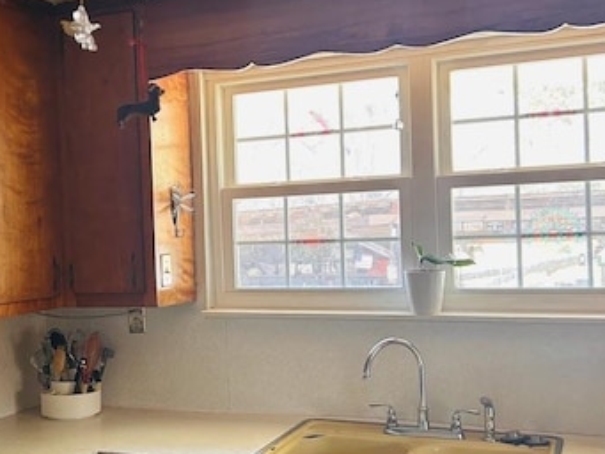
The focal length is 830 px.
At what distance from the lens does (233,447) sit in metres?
2.50

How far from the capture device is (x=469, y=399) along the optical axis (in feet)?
8.93

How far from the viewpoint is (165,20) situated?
274 cm

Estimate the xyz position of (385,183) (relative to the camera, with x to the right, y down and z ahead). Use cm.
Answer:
(28, -15, 288)

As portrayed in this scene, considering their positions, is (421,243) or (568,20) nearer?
(568,20)

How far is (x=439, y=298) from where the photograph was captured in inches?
106

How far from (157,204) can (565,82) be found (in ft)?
4.49

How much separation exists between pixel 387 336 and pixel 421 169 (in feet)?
1.86

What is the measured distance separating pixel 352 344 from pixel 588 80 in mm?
1123

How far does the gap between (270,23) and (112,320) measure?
1292mm

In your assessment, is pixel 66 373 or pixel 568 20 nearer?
pixel 568 20

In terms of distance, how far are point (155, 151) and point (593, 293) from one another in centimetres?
148

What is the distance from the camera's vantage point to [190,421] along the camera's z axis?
9.39 feet

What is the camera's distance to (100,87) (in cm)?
284

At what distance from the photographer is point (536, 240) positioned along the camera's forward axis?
2.74 m

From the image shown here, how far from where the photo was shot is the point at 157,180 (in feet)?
9.27

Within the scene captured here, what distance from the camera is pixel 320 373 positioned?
2.89 m

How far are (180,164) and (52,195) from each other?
471mm

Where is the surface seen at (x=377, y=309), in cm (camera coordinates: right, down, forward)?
(25, 28, 287)

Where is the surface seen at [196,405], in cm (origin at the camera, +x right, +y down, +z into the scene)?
(-39, 66, 303)
